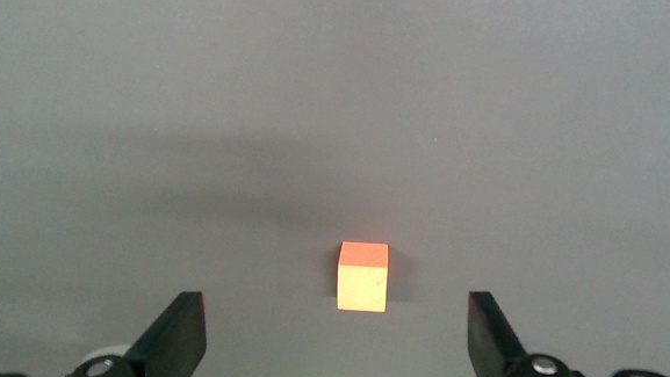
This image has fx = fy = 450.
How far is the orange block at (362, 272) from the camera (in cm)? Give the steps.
Physical size ≈ 8.4 cm
Endpoints: (360, 309), (364, 242)
Size in the image = √((364 − 360)² + (309 − 242)²) = 67 px
Distance from the camera = focal length × physical size / size in the image = 450 × 8.4 / 67 = 56.4 cm
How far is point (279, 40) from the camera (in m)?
0.535
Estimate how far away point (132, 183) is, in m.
0.596
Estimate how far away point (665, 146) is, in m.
0.540
